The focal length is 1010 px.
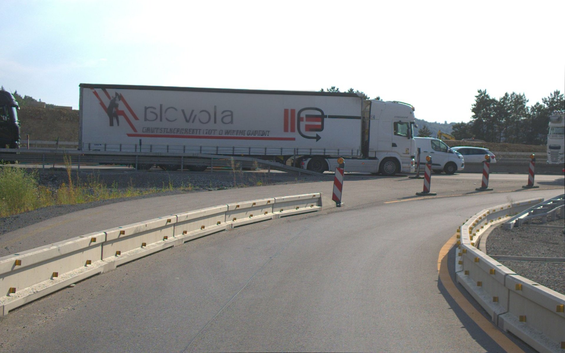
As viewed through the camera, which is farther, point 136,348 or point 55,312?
point 55,312

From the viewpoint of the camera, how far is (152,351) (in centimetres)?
791

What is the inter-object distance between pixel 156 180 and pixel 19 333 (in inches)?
1312

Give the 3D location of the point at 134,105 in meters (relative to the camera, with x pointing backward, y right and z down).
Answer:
(-47.31, -6.85, -3.13)

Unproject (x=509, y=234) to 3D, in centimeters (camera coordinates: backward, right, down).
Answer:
(-2289, 519, 139)

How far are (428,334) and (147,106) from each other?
129 feet

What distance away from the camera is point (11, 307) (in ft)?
30.4

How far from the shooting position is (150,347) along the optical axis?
8.16 meters

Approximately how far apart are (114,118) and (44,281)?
37.2 metres

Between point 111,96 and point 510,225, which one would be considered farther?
point 111,96

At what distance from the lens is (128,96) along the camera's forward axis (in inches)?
1859

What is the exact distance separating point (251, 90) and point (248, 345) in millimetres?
40416

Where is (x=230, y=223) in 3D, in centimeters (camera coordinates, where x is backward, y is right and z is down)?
(-2013, -101, 99)

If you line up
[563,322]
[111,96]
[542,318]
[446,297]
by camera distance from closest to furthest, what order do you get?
[563,322] < [542,318] < [446,297] < [111,96]

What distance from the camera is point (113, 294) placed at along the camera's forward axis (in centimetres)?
1108

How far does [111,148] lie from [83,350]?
131 ft

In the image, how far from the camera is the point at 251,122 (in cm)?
4842

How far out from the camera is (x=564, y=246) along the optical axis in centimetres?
2073

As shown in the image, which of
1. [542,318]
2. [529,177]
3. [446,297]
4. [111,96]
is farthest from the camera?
[529,177]

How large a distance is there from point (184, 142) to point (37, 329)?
3932cm

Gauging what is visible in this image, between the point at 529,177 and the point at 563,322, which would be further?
the point at 529,177

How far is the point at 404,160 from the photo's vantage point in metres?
50.2

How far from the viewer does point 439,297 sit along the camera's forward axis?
11.9 m
